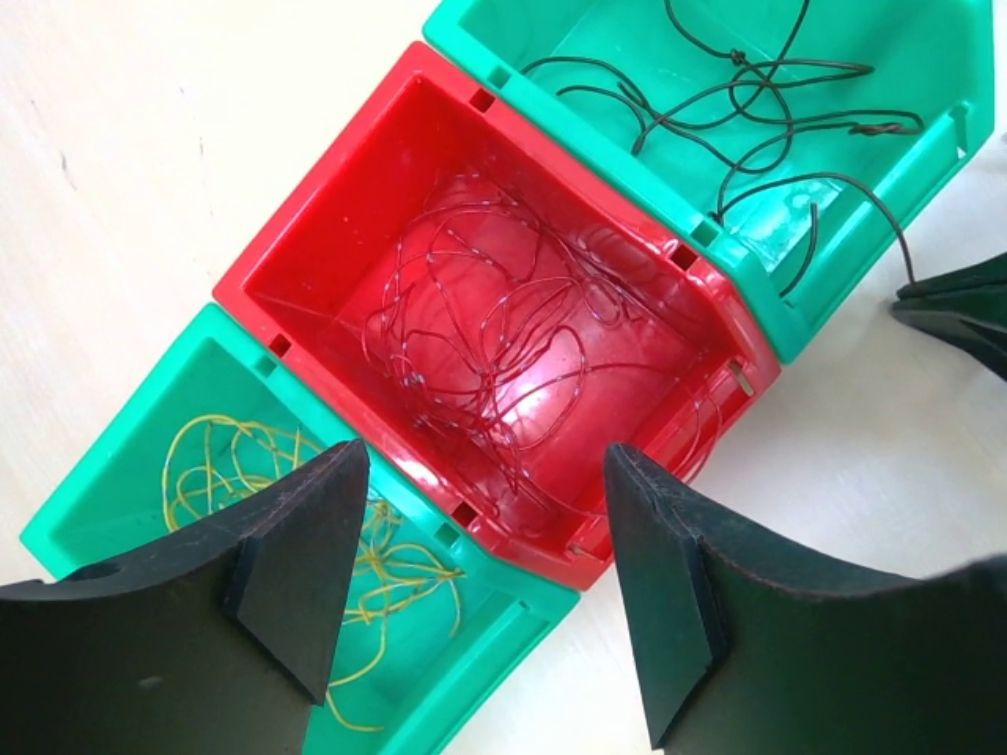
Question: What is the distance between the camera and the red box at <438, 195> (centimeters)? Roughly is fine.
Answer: 28

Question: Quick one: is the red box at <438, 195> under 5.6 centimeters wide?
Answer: no

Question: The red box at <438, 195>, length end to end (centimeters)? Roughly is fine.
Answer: 18

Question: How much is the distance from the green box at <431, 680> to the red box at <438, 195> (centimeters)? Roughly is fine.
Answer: 21

